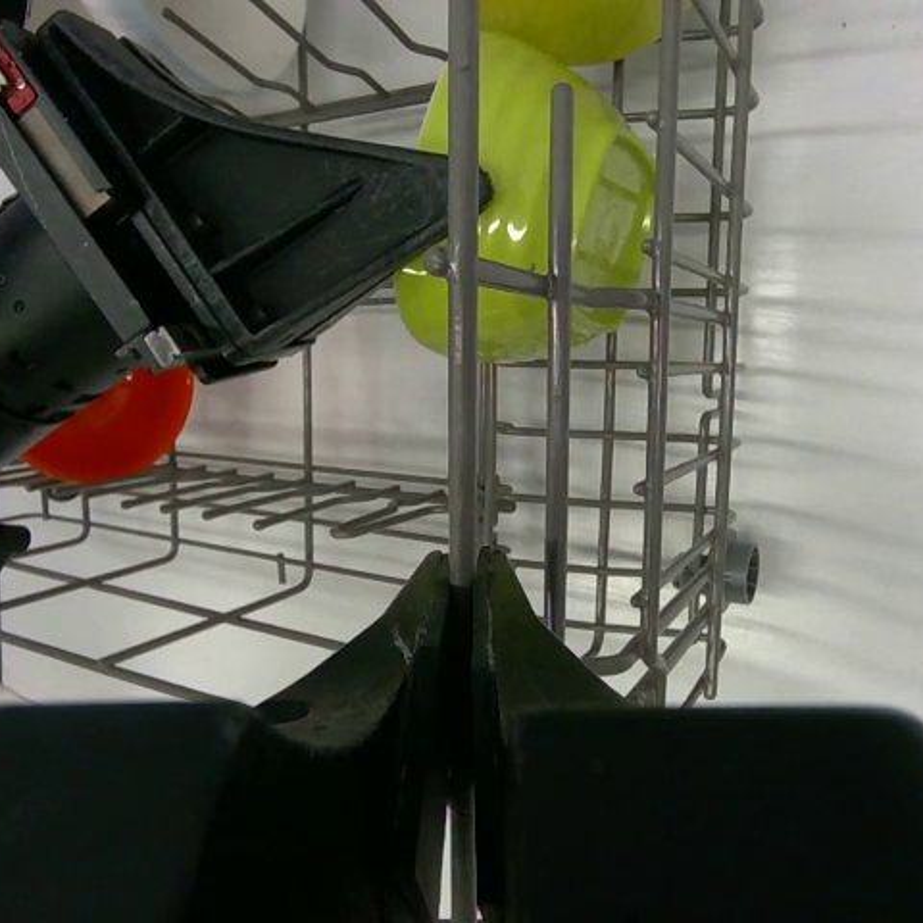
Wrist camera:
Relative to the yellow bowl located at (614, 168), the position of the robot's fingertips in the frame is lower.
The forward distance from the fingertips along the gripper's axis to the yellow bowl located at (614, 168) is 12 cm.
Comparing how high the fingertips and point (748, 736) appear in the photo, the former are higher.
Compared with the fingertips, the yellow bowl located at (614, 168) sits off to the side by 4 cm to the right.
